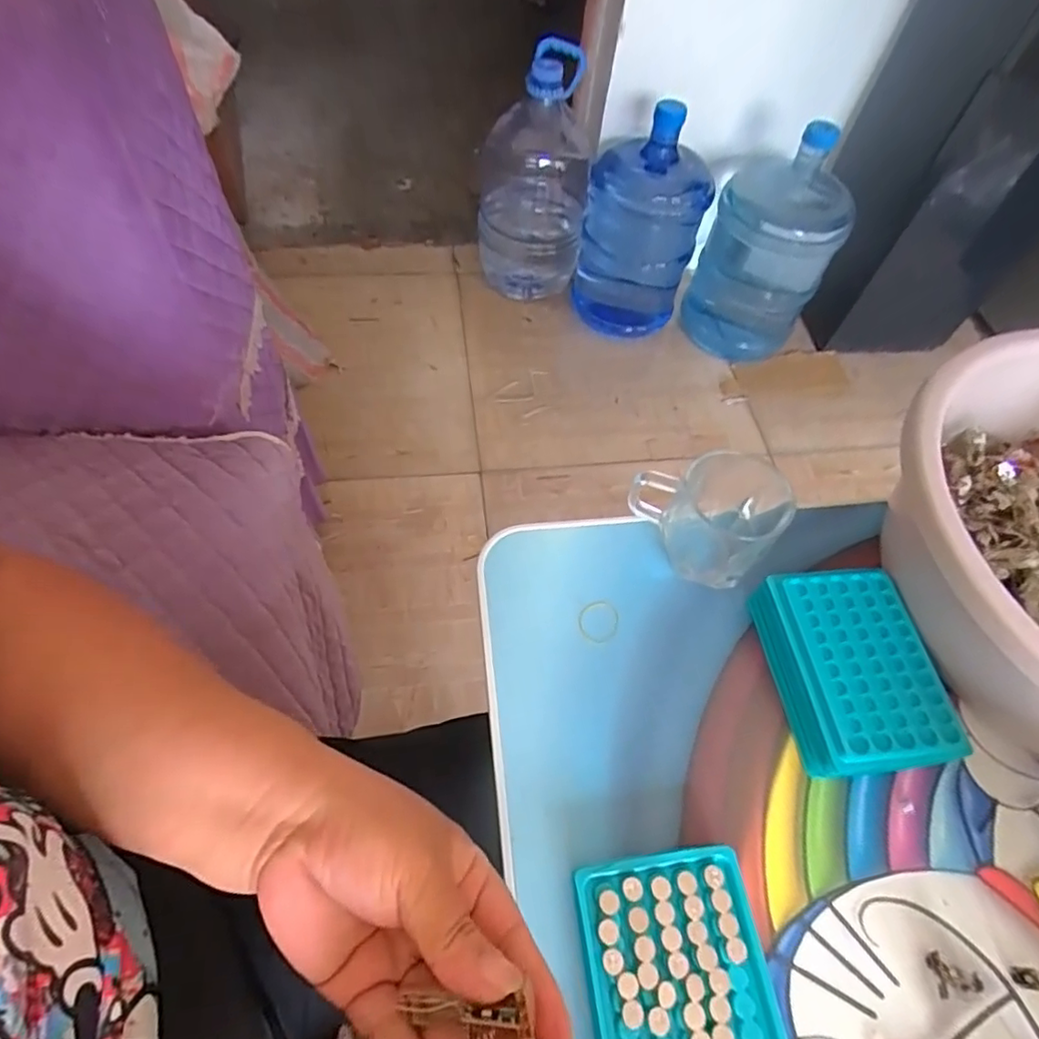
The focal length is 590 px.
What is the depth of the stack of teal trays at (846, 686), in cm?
40.2
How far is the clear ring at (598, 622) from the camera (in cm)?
43.6
